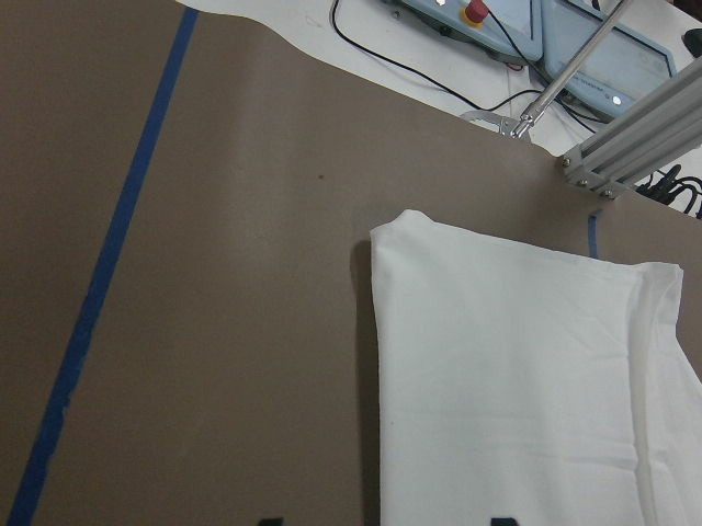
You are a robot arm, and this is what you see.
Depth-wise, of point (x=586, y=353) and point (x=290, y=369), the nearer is point (x=290, y=369).
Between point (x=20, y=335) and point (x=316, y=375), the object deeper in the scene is point (x=316, y=375).
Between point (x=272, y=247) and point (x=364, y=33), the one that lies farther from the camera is point (x=364, y=33).
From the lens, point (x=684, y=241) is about 55.6 cm away.
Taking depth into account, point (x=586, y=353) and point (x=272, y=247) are 27.6 cm apart.
